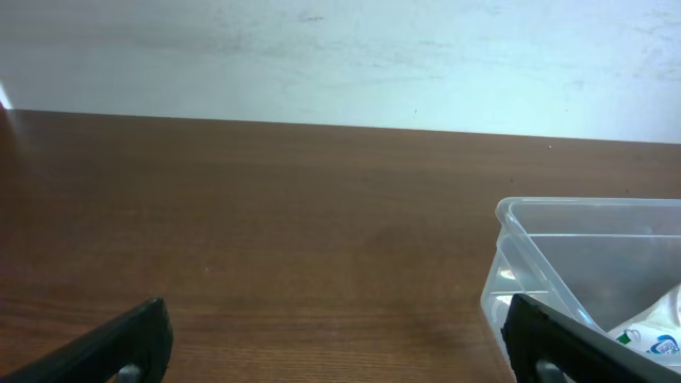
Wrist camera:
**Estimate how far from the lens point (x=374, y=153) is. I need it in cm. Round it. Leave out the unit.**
53

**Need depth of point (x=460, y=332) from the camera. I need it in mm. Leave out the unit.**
275

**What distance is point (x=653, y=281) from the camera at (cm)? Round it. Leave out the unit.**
32

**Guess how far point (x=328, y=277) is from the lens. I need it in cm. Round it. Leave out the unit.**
32

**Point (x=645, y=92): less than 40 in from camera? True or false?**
true

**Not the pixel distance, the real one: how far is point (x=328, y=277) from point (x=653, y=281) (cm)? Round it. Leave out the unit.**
30

